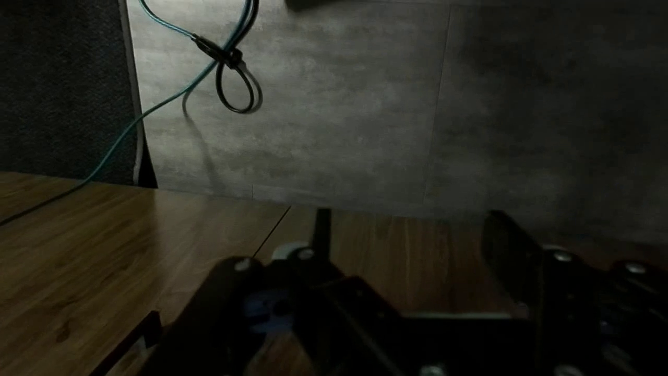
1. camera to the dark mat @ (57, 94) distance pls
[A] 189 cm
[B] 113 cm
[B]
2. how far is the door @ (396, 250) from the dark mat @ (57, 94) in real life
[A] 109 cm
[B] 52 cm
[A]
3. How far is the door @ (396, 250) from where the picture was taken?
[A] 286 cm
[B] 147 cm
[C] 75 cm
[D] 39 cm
[C]
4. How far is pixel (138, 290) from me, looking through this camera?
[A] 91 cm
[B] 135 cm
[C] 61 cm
[C]
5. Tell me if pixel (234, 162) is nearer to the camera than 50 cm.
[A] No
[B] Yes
[A]
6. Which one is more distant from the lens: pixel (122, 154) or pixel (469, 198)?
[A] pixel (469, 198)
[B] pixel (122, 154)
[B]
